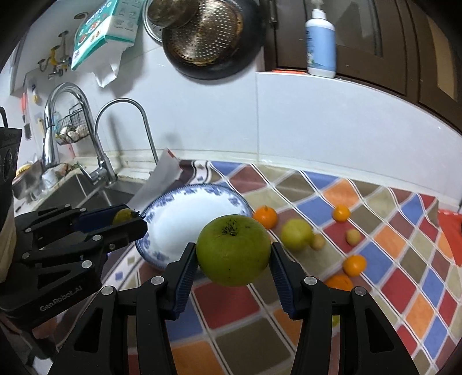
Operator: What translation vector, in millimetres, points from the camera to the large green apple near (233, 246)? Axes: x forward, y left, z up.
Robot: (98, 0, -27)
